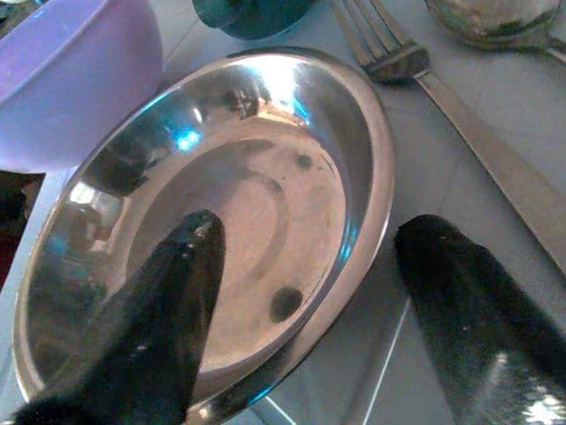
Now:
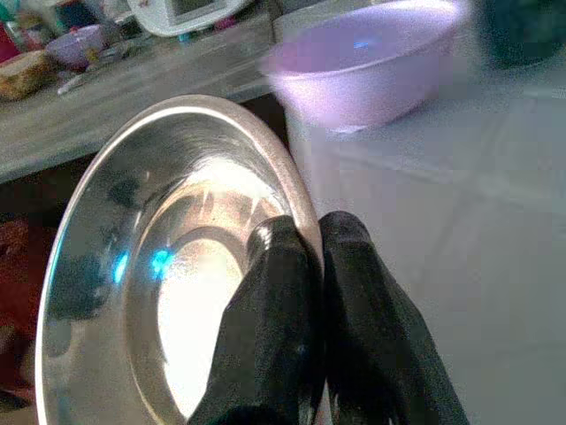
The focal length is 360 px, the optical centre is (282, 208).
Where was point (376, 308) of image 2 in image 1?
on the gripper
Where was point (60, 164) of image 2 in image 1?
out of view
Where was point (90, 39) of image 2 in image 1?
out of view
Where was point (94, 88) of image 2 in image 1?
out of view
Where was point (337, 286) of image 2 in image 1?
on the gripper
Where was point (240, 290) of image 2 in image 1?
on the gripper
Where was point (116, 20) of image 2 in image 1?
out of view
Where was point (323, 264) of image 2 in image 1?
on the gripper
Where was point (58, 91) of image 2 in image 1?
out of view
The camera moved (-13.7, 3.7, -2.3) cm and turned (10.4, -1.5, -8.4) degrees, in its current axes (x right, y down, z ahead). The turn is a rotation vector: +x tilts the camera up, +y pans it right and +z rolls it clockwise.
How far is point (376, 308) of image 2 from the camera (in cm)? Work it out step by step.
Same point in image 1: it moves with the camera, so can't triangulate
Estimated depth ≈ 6.3 cm
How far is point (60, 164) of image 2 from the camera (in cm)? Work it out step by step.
Same point in image 1: out of view, so can't triangulate
Estimated depth ≈ 47.3 cm
